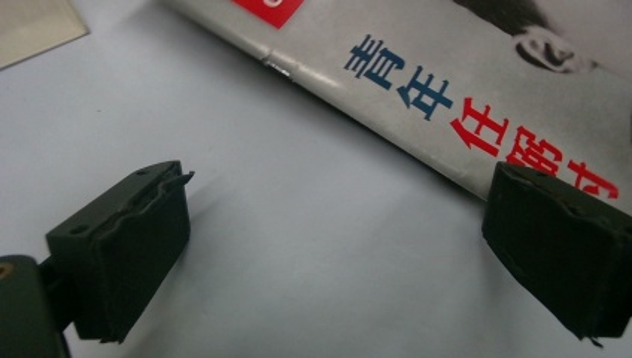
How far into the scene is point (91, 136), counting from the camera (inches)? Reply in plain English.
In this image, the depth of point (91, 136) is roughly 4.2in.
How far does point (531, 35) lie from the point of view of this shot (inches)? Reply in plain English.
The distance from the camera to point (531, 35) is 4.4in.
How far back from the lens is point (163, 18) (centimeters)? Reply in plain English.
The estimated depth of point (163, 18) from the camera is 12.7cm.
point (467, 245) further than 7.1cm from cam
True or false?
true
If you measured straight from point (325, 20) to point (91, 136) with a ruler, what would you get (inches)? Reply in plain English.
Going straight from point (325, 20) to point (91, 136) covers 3.5in.
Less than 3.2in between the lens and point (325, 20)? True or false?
false
